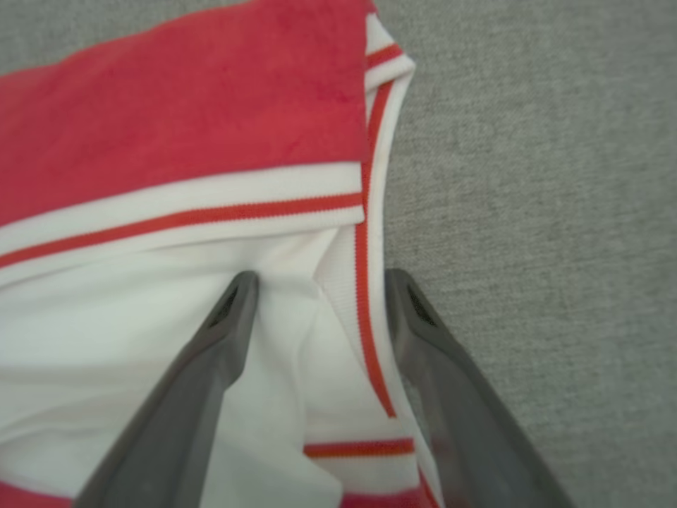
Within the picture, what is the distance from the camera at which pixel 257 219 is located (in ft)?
0.30

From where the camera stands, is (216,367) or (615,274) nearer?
(216,367)

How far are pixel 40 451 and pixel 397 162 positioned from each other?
0.13 metres

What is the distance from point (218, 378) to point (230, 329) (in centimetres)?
1.1

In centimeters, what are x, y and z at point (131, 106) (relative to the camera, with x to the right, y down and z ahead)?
(-5.8, -4.2, 9.2)

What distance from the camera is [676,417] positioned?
9.5 cm

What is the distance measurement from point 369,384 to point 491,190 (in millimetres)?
61

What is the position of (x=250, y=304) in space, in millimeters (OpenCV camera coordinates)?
(-23, 13, 90)

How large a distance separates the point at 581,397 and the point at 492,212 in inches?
2.10

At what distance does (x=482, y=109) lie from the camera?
0.10m

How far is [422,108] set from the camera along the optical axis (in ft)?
0.32

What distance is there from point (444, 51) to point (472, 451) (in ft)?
0.32

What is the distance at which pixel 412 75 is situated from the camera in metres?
0.10

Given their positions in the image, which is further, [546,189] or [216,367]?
[546,189]

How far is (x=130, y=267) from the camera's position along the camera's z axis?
0.09 meters

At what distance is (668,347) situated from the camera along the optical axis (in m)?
0.10

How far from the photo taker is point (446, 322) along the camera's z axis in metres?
0.10

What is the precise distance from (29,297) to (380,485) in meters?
0.11

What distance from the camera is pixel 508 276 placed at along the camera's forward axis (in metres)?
0.10

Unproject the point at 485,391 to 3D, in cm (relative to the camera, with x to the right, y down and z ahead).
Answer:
(2.9, 2.7, 7.0)
